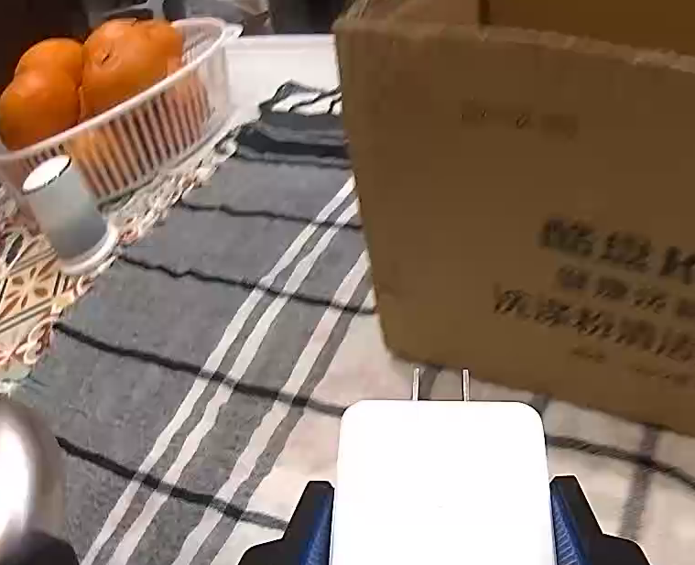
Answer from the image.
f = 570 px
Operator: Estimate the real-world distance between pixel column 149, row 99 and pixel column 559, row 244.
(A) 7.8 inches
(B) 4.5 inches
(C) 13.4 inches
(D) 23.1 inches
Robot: (C) 13.4 inches
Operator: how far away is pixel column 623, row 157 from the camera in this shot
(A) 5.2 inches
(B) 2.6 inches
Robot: (A) 5.2 inches
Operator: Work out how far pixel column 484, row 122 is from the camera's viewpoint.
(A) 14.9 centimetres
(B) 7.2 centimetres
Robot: (A) 14.9 centimetres
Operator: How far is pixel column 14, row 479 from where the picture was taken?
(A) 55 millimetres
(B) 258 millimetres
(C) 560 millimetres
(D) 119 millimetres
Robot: (D) 119 millimetres
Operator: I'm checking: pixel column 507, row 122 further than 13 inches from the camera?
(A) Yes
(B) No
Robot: (B) No
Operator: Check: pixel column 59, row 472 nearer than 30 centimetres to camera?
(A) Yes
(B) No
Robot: (A) Yes
